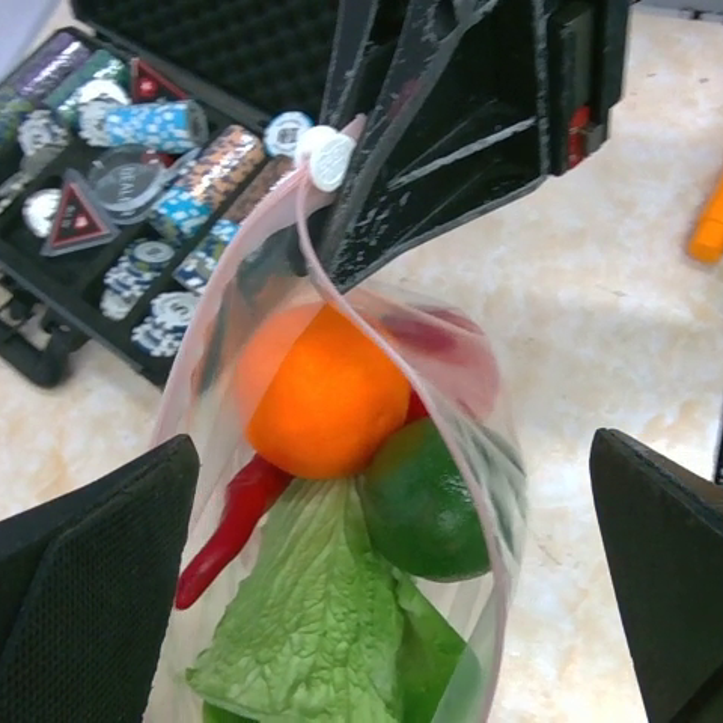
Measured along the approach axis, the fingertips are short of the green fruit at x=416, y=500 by 3 centimeters.
